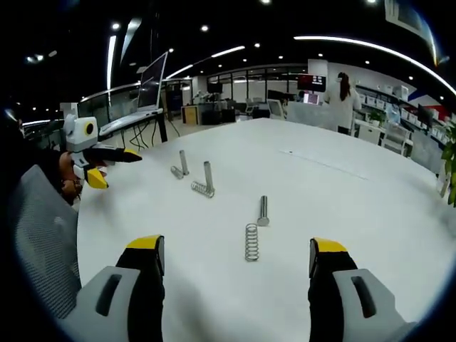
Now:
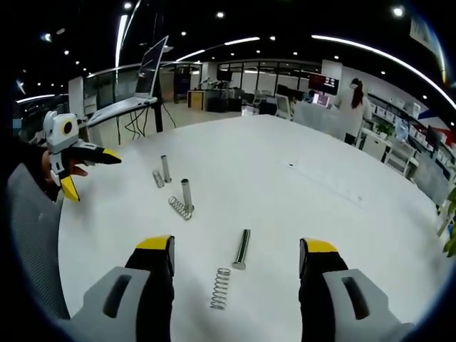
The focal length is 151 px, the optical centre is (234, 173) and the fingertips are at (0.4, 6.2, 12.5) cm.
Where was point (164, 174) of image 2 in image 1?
[183, 168]
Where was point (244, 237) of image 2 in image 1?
[264, 201]
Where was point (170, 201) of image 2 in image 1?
[192, 186]
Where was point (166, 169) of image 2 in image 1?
[184, 163]
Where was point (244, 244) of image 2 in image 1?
[264, 205]
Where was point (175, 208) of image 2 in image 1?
[198, 190]
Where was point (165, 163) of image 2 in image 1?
[183, 158]
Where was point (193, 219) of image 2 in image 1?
[215, 196]
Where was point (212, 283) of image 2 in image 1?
[243, 240]
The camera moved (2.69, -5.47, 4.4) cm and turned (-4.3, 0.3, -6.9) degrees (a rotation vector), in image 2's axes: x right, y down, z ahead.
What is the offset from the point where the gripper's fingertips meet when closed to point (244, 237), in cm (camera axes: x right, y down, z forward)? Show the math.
Match in image 1: (264, 201)
Lens distortion: too large to triangulate
Depth: about 19.4 cm
Right of the camera: about 1.5 cm
Down from the camera: about 8.8 cm
From the fingertips = (right, down, depth) - fingertips = (1.5, 8.8, 19.4) - (0.4, 6.2, 12.5) = (1.1, 2.6, 6.9) cm
Would closing now pinch that exact spot? no
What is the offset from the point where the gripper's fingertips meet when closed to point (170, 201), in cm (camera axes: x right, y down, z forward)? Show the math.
Match in image 1: (192, 186)
Lens distortion: small
Without the rotation = (192, 186) rotated by (4.3, -0.3, 6.9) degrees = (191, 169)
Disparity in y = 169 - 201 = -32 px
Pixels from centre = 169 - 173 = -4 px
Depth = (focal length * move down - pixels from centre * move ahead) / disparity = (151 * (-5.47) - (-4) * 4.4) / (-32) = (-825.97 - (-17.6)) / (-32) = -808.37 / (-32) = 25.3 cm
Right of the camera: about -11.4 cm
Down from the camera: about 5.0 cm
From the fingertips = (right, down, depth) - fingertips = (-11.4, 5.0, 25.3) - (0.4, 6.2, 12.5) = (-11.8, -1.2, 12.8) cm
Would closing now pinch that exact spot? no
